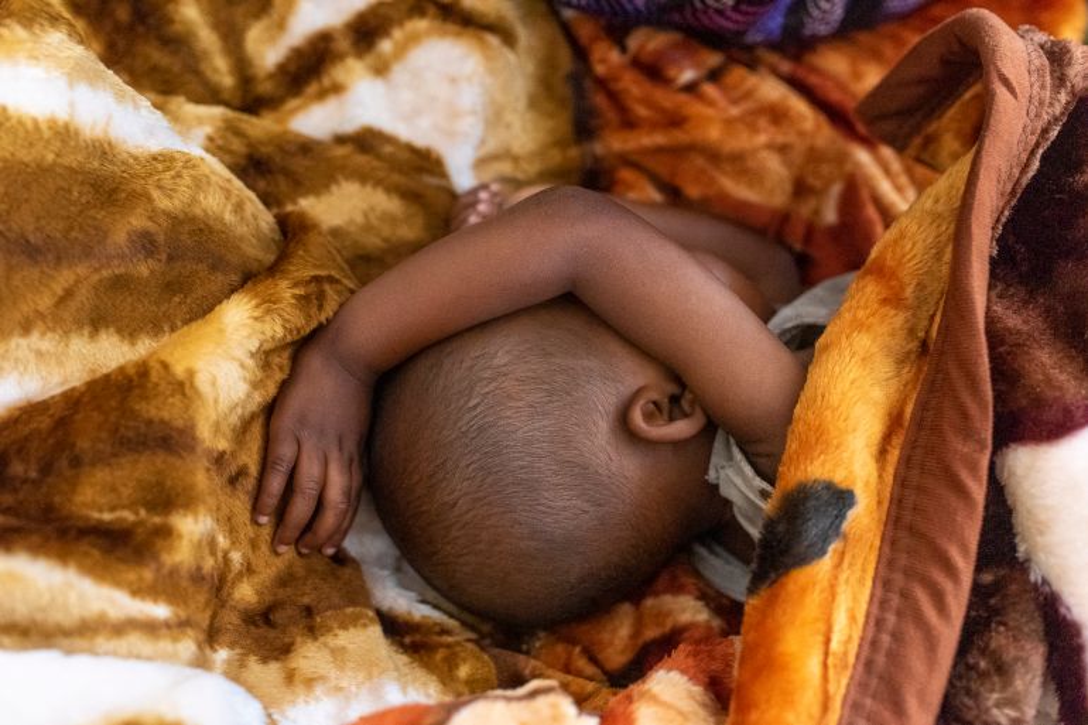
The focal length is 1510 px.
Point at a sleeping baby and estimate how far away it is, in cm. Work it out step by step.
Position in the image: (551, 402)
Endpoints: (263, 478), (835, 308)
Span in the image = sqrt((835 - 263)^2 + (478 - 308)^2) = 597 px
Real span: about 26.0 cm
Distance from the camera = focal length * real span / span in the image = 1510 * 26.0 / 597 = 65.8 cm
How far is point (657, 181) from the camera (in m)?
0.78
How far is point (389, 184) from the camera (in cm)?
75.0
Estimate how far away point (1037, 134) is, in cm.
62.2
